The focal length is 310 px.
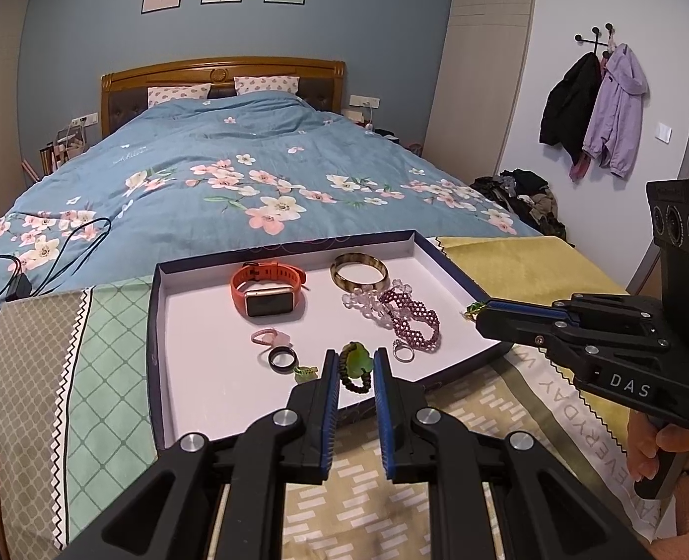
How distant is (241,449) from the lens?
0.064 meters

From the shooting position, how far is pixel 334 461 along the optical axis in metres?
0.166

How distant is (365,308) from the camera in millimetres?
283

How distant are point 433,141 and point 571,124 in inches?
55.73

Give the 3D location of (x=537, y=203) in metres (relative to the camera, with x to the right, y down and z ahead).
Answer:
(1.057, -0.424, 1.403)

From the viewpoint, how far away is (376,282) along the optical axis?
12.52 inches

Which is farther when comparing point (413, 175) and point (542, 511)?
point (413, 175)

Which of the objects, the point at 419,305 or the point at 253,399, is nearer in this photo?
the point at 253,399

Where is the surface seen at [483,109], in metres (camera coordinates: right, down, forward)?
(0.991, -1.231, 1.795)

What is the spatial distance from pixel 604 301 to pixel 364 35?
2.478m

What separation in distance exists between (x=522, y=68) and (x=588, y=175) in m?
0.842

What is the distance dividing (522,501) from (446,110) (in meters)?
2.670

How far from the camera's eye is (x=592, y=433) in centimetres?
17.8

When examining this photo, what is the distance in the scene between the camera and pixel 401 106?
88.62 inches

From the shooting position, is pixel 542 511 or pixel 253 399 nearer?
pixel 542 511

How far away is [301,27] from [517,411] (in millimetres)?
2409

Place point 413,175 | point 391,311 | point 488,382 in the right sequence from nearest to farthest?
point 488,382
point 391,311
point 413,175

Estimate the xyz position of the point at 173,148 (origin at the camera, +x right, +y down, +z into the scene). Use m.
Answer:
(-0.544, -0.416, 0.796)

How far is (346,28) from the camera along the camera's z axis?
1.696 m

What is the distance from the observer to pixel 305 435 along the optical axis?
7.5 centimetres

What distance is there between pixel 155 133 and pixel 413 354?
1.524 metres

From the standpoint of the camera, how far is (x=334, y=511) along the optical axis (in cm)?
13.9

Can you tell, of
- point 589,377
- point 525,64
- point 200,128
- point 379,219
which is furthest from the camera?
point 525,64
